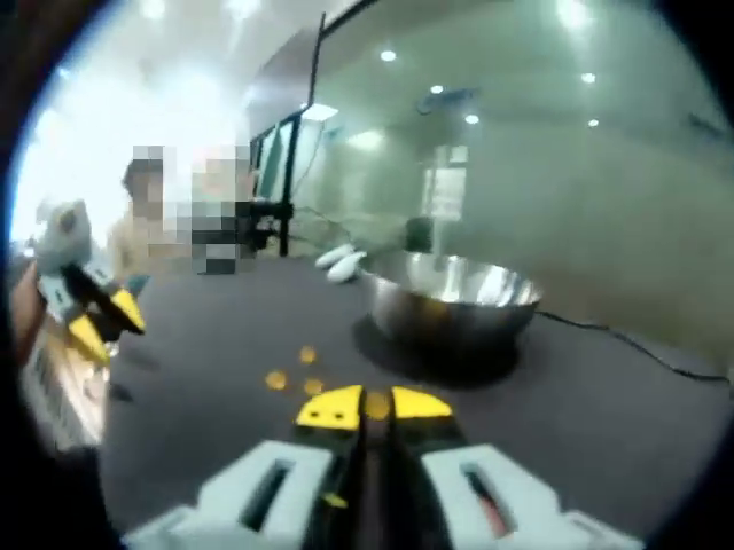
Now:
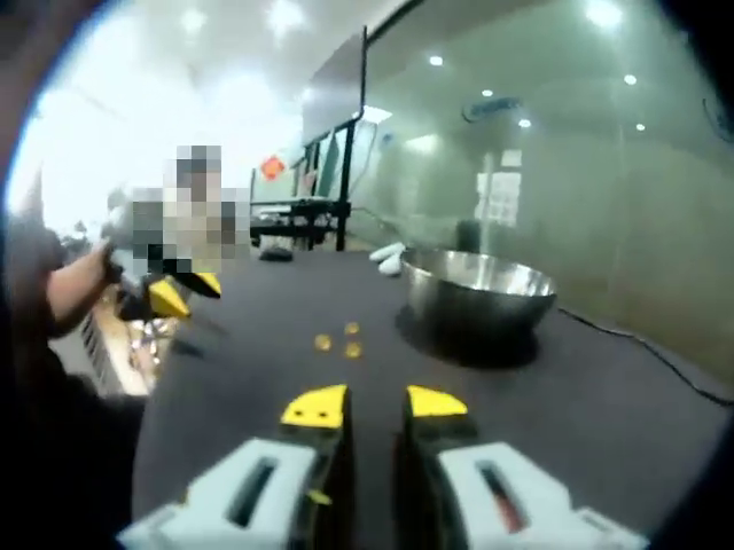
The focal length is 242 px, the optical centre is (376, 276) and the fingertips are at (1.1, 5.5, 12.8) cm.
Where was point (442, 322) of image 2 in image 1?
[416, 340]
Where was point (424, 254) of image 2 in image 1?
[383, 260]
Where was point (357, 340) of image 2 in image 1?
[316, 373]
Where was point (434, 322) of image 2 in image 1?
[405, 340]
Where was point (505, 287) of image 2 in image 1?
[475, 292]
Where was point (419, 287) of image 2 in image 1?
[382, 299]
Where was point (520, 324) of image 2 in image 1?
[502, 337]
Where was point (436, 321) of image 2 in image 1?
[408, 339]
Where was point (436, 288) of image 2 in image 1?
[404, 301]
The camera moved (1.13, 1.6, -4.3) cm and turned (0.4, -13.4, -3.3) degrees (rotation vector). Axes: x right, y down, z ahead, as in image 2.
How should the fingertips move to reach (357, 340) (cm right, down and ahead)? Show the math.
Same point in image 1: (316, 373)
Lens distortion: too large to triangulate
Estimated depth: about 26.7 cm
Right of the camera = (x - centre x) * depth / focal length = (357 - 376) * 26.7 / 242 = -2.1 cm
Down from the camera = (y - centre y) * depth / focal length = (340 - 276) * 26.7 / 242 = 7.1 cm
Offset = (right, down, depth) - fingertips = (-2.1, 7.1, 26.7) - (1.1, 5.5, 12.8) = (-3.2, 1.6, 13.9) cm
Between the fingers? no
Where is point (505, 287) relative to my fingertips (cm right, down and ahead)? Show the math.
Same point in image 1: (475, 292)
Lens distortion: too large to triangulate
Estimated depth: about 32.3 cm
Right of the camera: about 19.1 cm
Down from the camera: about 1.5 cm
Offset = (right, down, depth) - fingertips = (19.1, 1.5, 32.3) - (1.1, 5.5, 12.8) = (18.0, -4.0, 19.5) cm
Between the fingers? no
